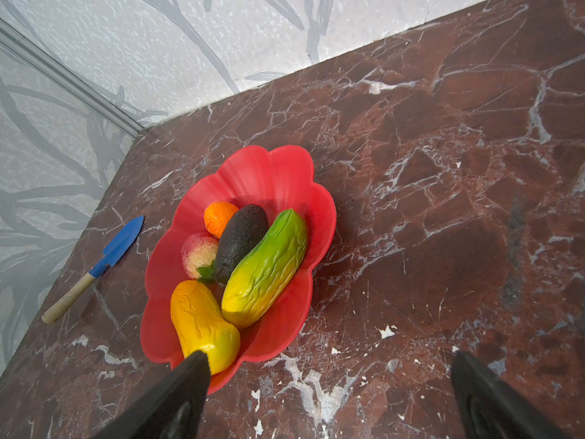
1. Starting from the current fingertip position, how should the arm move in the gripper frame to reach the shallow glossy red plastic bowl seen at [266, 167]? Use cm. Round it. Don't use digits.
left by seven centimetres, up by zero centimetres, forward by twenty-five centimetres
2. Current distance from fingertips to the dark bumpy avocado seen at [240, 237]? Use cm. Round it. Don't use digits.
twenty centimetres
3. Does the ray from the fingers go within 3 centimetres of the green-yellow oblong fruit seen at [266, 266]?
no
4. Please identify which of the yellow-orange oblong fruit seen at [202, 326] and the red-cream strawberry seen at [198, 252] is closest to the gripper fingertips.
the yellow-orange oblong fruit
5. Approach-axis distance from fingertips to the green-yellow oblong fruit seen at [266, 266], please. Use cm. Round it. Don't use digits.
thirteen centimetres
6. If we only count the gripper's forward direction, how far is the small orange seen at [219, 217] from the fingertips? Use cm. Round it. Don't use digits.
twenty-two centimetres
